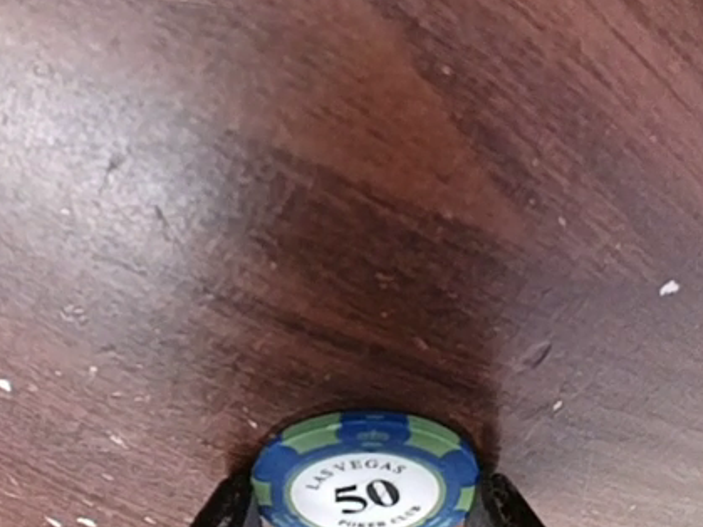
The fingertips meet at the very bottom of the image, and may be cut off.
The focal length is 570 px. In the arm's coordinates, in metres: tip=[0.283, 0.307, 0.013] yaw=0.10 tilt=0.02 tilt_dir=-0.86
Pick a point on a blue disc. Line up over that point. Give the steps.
Blue disc: at (366, 480)
Where the gripper would land: (364, 505)
Gap right in the image ≈ 0.000 m
Gap up in the image ≈ 0.012 m
Image right, in the arm's axes = (cos(yaw), sin(yaw)) = (cos(0.10), sin(0.10)) = (0.995, 0.100)
Image up, in the arm's axes = (-sin(yaw), cos(yaw)) = (-0.100, 0.995)
Move = gap right × image right + gap up × image up = 0.000 × (0.995, 0.100) + 0.012 × (-0.100, 0.995) = (-0.001, 0.012) m
New position = tip + move = (0.283, 0.307) + (-0.001, 0.012) = (0.282, 0.319) m
Distance to move = √((-0.001)² + 0.012²) = 0.012 m
Lined up already (within 0.02 m)? 0.012 < 0.02, so yes
